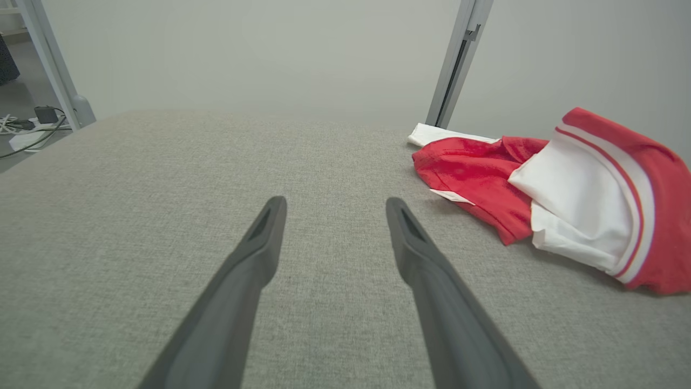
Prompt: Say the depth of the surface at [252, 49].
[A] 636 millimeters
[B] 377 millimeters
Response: [A]

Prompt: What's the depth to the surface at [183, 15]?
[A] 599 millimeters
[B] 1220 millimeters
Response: [A]

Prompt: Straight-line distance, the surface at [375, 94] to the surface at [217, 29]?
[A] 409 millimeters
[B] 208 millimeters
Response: [A]

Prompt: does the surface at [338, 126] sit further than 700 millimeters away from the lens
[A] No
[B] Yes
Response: [A]

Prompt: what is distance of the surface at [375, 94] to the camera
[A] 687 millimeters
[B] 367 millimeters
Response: [A]

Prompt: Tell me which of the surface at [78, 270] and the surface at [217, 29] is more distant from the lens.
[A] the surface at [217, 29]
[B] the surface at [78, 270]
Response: [A]

